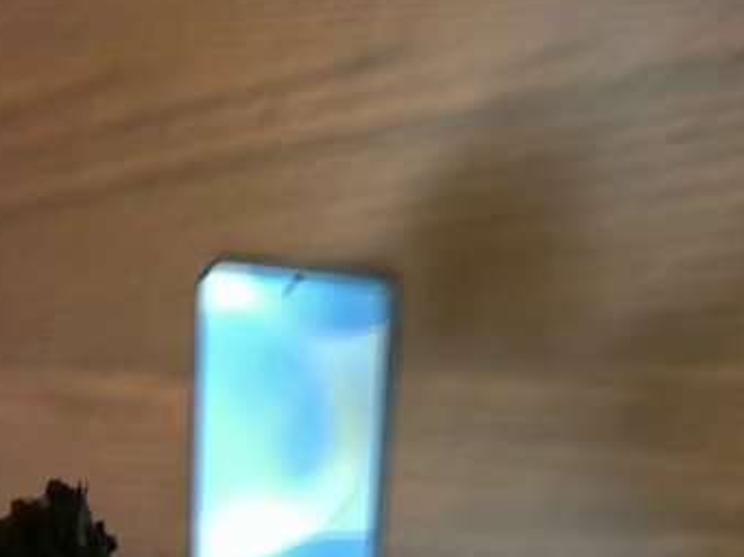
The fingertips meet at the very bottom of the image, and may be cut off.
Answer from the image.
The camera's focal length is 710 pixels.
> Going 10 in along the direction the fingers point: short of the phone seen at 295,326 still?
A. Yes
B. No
B
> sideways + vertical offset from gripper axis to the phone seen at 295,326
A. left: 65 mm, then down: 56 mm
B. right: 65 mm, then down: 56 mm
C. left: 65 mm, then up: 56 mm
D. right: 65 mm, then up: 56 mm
A
